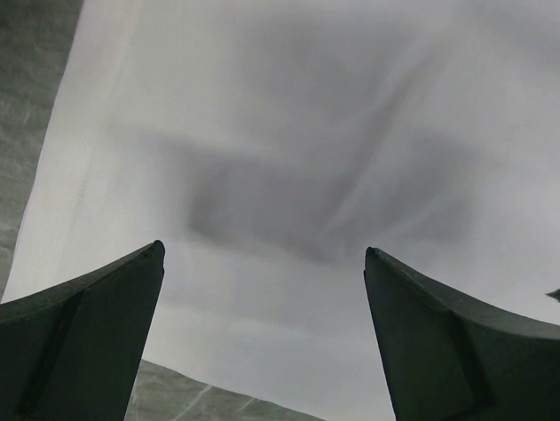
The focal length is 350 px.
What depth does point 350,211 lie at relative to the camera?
0.171 metres

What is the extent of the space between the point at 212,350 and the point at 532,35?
0.735ft

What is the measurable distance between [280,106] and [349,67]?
3.2 centimetres

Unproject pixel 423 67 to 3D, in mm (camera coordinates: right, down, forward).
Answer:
(59, -59, 142)

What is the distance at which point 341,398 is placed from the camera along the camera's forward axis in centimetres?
23.4

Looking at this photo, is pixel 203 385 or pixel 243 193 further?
pixel 203 385

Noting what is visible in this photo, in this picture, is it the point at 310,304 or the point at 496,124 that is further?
the point at 310,304

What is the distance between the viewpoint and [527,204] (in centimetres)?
17.0

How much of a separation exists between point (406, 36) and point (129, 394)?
16.7 cm

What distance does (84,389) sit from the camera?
0.293ft

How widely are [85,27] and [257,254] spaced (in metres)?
0.125

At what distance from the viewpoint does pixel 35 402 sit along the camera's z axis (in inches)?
2.88

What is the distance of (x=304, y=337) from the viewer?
0.209m

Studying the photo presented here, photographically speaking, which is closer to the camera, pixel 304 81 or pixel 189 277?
pixel 304 81

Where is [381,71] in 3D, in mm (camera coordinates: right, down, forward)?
(42, -57, 142)

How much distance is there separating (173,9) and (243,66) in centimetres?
3.3

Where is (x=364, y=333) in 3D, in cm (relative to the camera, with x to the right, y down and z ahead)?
(5.1, 7.4, 20.8)

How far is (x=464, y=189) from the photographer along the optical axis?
16.6 cm

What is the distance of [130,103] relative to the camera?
0.148 m

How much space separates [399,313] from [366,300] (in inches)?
3.65

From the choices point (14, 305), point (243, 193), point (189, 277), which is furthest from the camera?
point (189, 277)

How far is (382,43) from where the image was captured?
0.452 feet

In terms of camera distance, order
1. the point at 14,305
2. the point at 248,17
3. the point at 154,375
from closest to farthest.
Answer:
the point at 14,305 < the point at 248,17 < the point at 154,375
